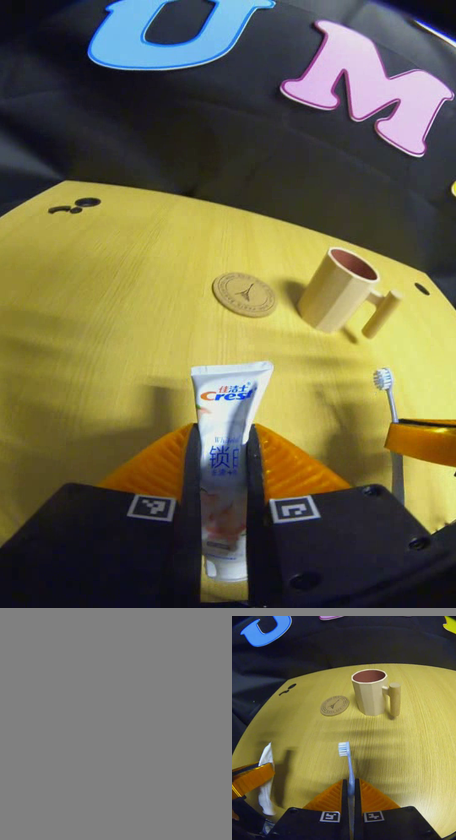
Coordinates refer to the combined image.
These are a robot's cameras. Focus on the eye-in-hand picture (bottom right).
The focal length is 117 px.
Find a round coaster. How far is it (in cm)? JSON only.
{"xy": [334, 705], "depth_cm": 31.3}
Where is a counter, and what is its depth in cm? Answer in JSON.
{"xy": [444, 749], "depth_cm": 16.5}
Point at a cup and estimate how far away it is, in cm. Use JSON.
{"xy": [370, 692], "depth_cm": 20.4}
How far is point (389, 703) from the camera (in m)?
0.26
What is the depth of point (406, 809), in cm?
6.0
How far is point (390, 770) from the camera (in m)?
0.18
